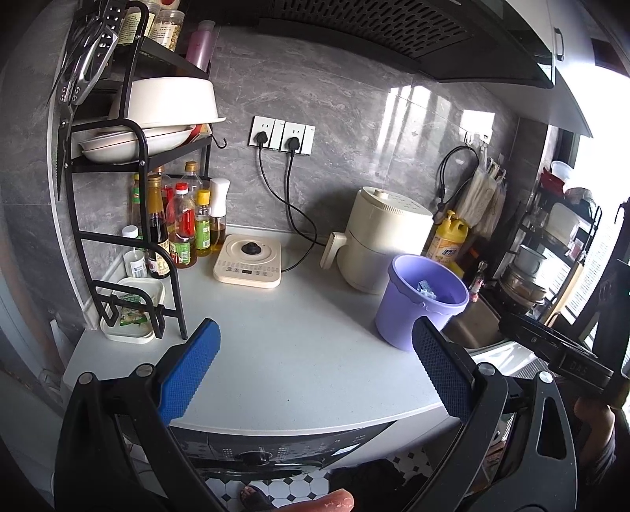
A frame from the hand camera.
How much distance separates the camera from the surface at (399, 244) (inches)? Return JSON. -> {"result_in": 23.1}
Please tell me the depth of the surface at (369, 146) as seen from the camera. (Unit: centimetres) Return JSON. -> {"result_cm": 68.0}
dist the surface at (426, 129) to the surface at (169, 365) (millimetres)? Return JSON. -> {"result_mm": 862}
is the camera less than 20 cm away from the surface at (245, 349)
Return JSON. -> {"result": false}
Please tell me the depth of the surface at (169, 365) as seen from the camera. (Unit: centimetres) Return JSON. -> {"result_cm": 7.1}
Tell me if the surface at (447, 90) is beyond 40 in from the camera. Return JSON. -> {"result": false}
